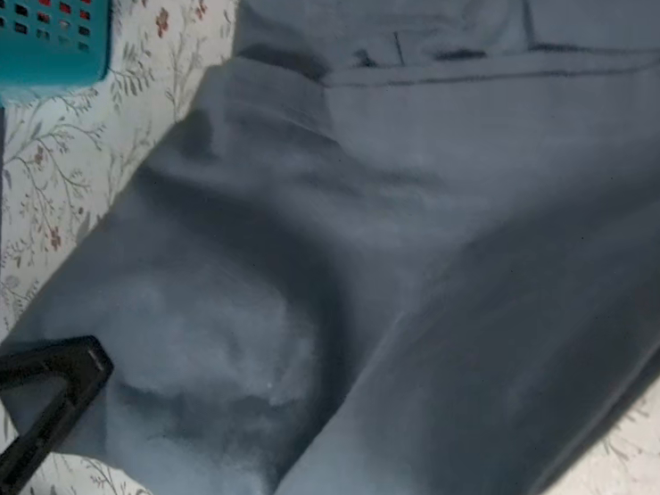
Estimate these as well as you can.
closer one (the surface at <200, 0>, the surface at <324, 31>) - the surface at <324, 31>
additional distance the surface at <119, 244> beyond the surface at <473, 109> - 41 mm
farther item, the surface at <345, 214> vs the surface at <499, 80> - the surface at <345, 214>
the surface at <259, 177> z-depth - 257 mm
